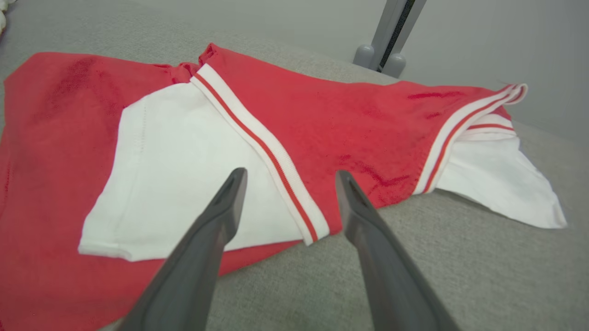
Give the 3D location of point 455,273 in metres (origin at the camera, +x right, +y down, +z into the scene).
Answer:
(0.100, 0.068, 0.134)

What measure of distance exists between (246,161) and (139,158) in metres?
0.067

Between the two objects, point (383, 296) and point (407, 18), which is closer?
point (383, 296)

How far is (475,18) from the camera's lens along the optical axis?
1.194 feet

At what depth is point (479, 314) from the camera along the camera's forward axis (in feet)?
0.403

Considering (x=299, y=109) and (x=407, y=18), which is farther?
(x=407, y=18)

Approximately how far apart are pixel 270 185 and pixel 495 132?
0.619 feet

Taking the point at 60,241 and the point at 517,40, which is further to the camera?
the point at 517,40

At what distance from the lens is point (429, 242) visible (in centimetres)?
14.3

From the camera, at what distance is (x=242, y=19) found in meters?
0.555

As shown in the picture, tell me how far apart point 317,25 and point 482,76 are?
348 millimetres

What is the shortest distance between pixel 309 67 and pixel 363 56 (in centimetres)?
31.0

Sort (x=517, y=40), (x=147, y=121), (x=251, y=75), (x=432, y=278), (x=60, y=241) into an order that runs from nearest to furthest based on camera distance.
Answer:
(x=60, y=241), (x=432, y=278), (x=147, y=121), (x=251, y=75), (x=517, y=40)

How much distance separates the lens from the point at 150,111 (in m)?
0.158

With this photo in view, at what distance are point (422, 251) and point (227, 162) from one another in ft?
0.455

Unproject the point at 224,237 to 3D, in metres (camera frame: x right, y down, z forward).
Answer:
(-0.024, 0.026, 0.078)

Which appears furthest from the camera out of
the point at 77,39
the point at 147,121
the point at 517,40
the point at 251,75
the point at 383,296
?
the point at 517,40

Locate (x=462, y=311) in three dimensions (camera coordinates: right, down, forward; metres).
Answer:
(0.097, 0.086, 0.123)

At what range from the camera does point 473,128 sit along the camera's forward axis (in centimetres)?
18.0

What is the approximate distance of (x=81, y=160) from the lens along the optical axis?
0.457ft

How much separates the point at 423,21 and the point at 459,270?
444mm

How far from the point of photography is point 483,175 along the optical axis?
0.551 feet

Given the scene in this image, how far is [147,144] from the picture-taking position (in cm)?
14.9
